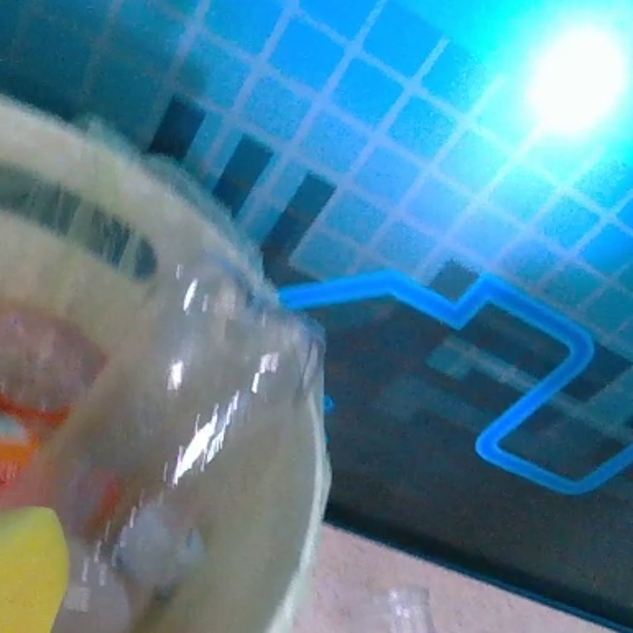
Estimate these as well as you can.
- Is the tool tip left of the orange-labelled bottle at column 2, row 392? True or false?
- False.
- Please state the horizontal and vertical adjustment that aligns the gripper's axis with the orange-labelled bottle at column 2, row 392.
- The gripper should go 16.8 centimeters left and 8.8 centimeters down.
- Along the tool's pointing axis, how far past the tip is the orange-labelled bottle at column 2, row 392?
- Around 16.4 centimeters forward.
